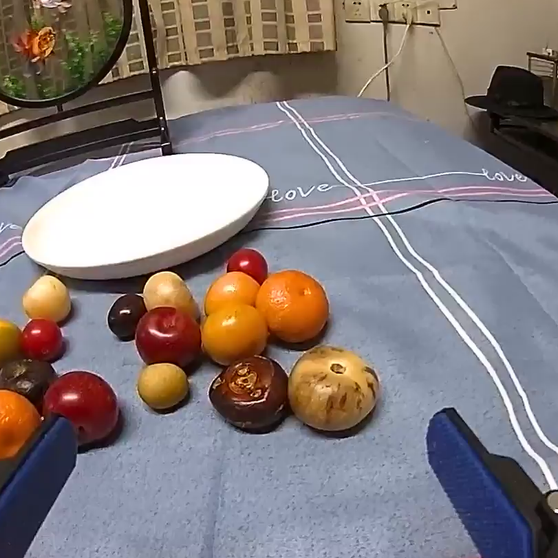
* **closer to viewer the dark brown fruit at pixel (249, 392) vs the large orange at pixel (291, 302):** The dark brown fruit
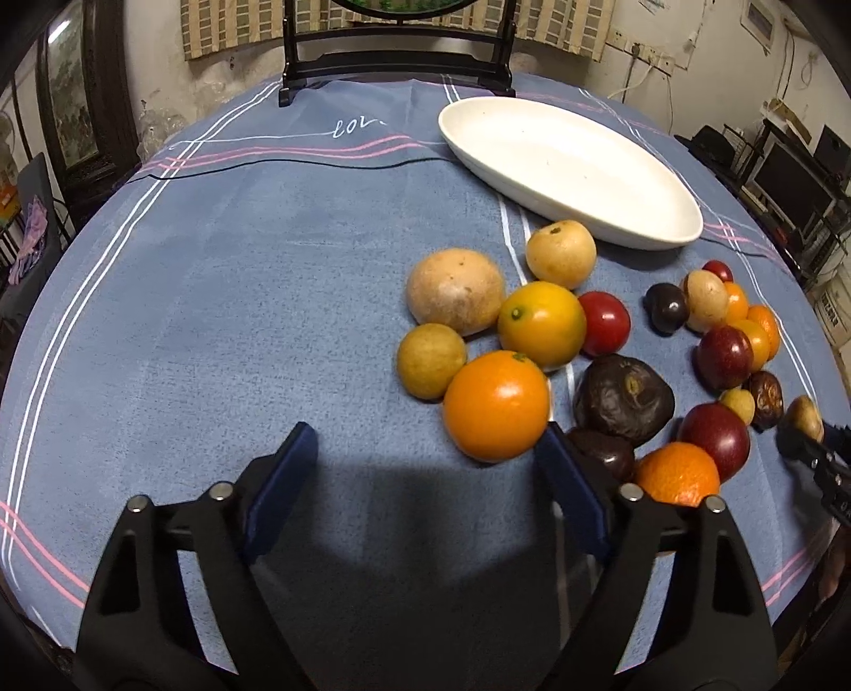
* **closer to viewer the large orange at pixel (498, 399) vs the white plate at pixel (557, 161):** The large orange
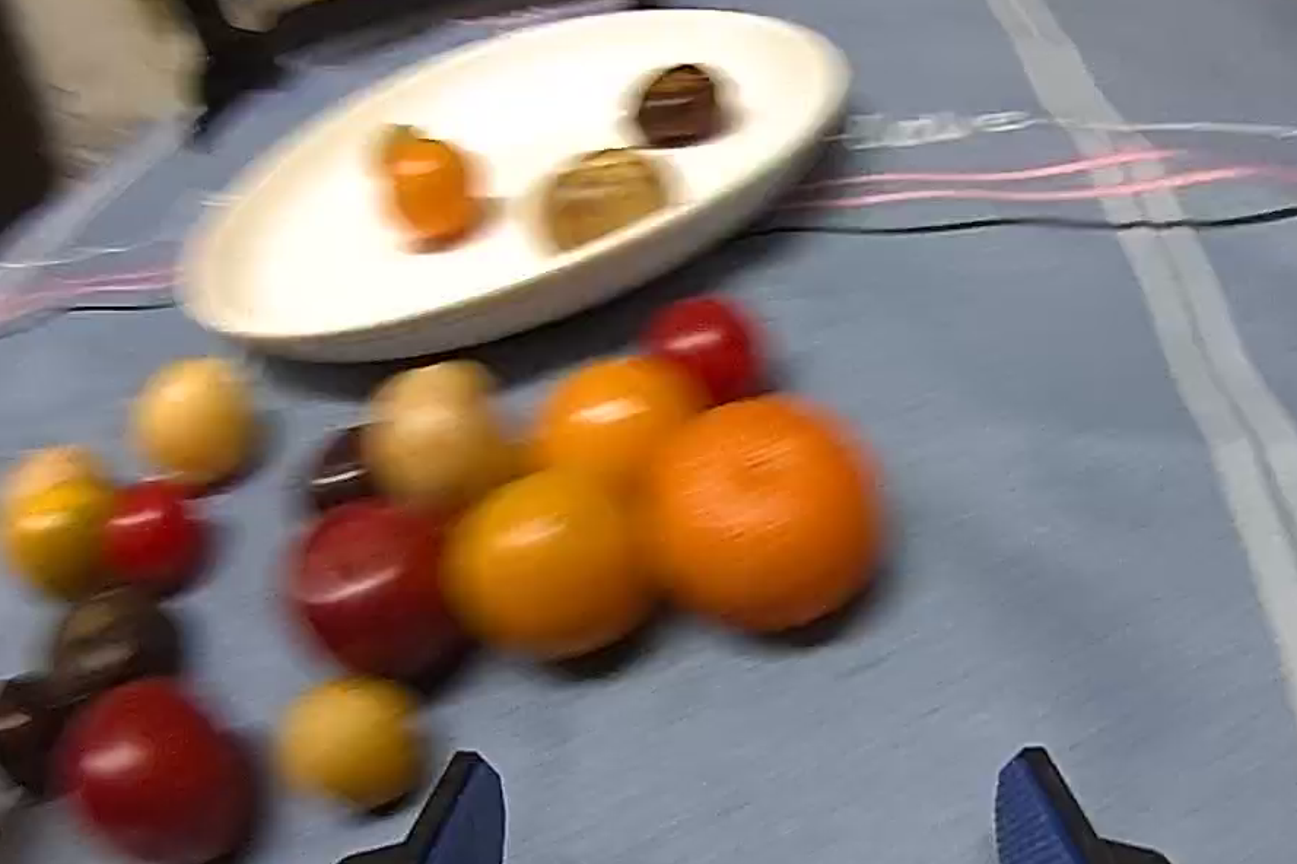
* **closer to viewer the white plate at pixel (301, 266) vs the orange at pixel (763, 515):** The orange
